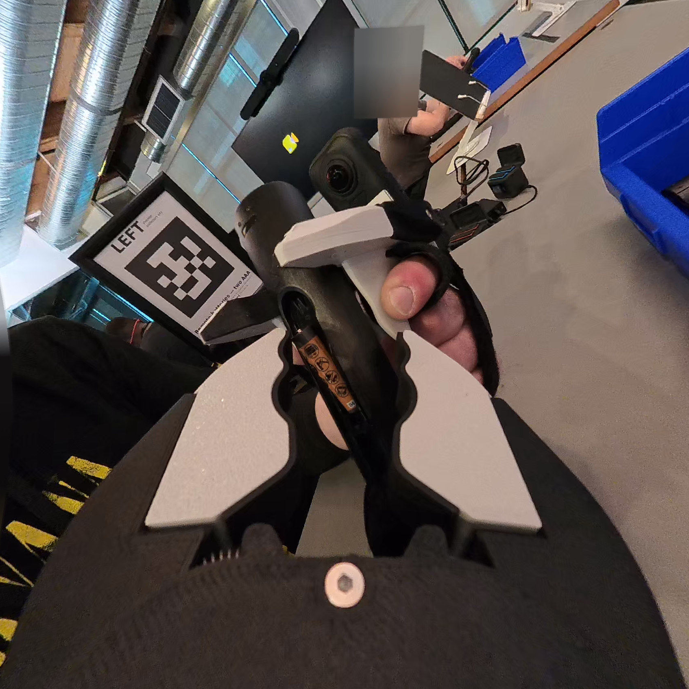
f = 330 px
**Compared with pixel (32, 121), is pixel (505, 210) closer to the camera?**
yep

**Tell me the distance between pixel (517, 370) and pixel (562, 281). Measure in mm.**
120 millimetres

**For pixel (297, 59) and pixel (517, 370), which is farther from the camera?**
pixel (297, 59)

